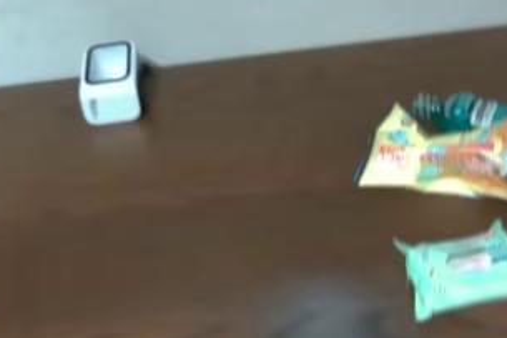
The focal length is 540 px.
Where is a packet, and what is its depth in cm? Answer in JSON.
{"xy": [466, 272], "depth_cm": 51.5}
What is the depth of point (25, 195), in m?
0.73
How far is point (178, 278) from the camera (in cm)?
58.4
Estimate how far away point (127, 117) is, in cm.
82.9
